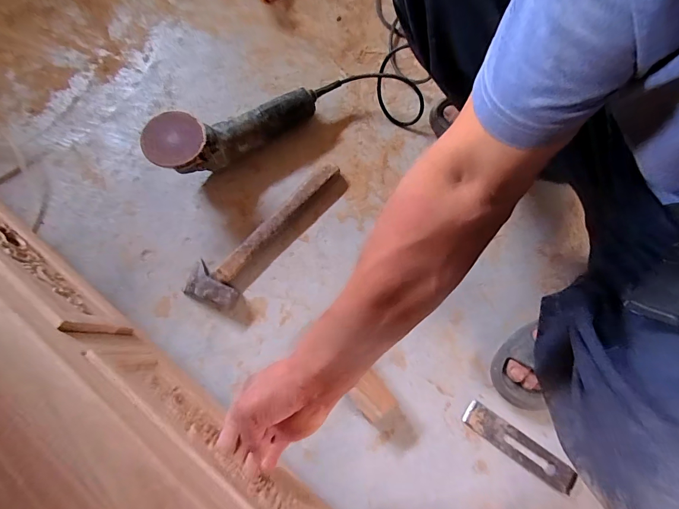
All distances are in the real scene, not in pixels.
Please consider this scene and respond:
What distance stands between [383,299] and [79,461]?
0.918 feet

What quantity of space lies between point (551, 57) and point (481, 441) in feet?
1.696

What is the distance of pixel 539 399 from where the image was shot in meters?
0.527

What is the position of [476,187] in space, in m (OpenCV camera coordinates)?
(0.107, -0.052, 0.280)

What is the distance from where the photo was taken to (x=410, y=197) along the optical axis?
0.298 m

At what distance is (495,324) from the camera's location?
0.583 m

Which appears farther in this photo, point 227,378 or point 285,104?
point 285,104

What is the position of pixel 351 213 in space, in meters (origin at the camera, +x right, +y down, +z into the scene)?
(0.020, -0.071, 0.628)

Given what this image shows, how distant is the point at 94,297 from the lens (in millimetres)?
476

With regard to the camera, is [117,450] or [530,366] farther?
[530,366]

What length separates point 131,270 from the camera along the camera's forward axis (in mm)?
591

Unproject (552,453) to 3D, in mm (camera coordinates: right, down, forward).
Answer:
(315, 294, 529)

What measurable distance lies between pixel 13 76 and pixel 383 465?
955mm

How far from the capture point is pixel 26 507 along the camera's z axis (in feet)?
0.921

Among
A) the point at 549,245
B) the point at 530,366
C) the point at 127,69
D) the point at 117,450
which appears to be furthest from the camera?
the point at 127,69

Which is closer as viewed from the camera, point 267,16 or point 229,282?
point 229,282

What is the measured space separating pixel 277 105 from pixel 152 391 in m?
0.467

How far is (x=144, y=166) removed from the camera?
63.8 centimetres

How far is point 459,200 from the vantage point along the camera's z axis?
287 millimetres

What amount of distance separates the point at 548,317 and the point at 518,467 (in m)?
0.227

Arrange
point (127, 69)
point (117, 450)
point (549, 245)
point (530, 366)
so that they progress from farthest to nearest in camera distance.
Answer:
point (127, 69), point (549, 245), point (530, 366), point (117, 450)

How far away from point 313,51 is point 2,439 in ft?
2.367

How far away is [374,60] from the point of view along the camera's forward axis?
2.328 ft
